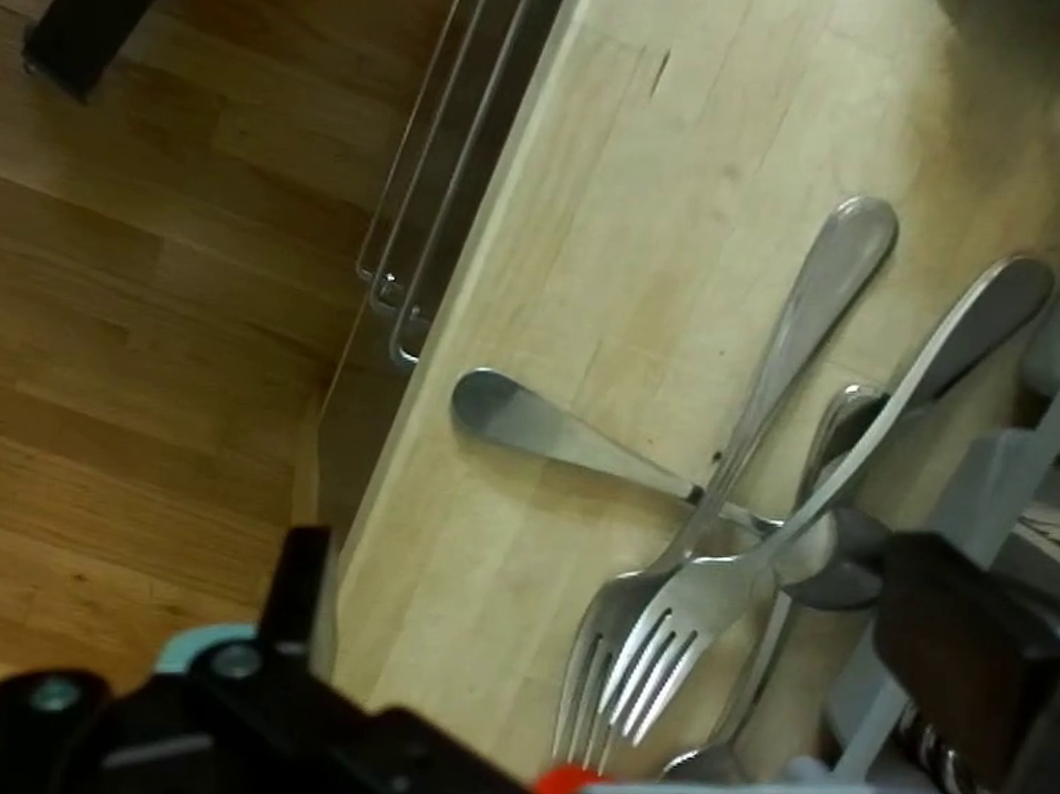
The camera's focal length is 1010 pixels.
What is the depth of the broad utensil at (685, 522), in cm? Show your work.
Real size ≈ 20.4 cm
Edge pixels: (553, 760), (867, 198)
Size in pixels = √((867 − 553)² + (760 − 198)²) = 644 px
Distance from the camera = focal length × real size ÷ size in pixels = 1010 × 20.4 ÷ 644 = 32.0 cm
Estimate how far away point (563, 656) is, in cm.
33.4
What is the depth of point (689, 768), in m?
0.341
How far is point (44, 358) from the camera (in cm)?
118.1
